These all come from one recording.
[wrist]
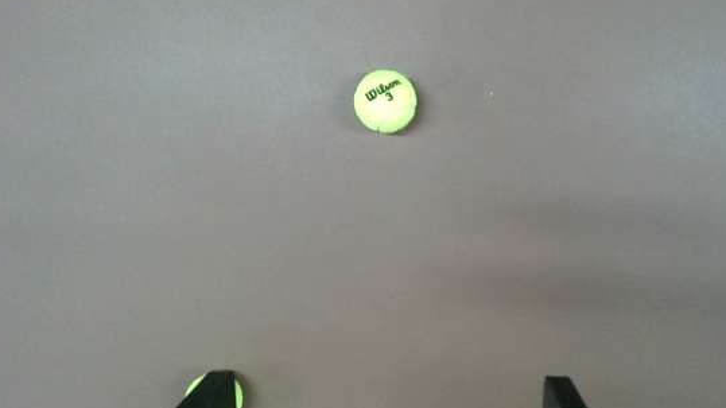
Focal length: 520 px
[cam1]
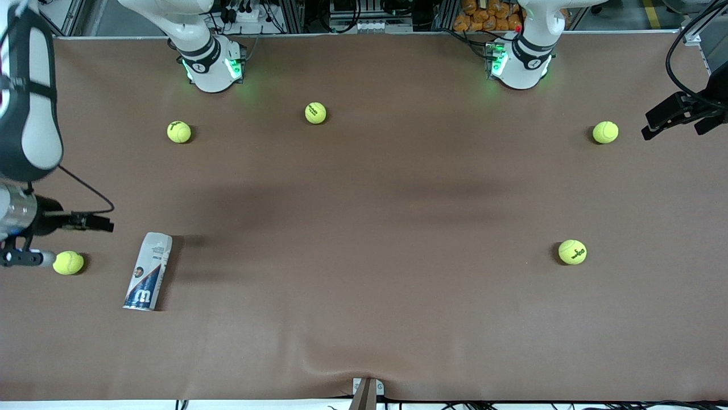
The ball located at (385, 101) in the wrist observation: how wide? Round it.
7 centimeters
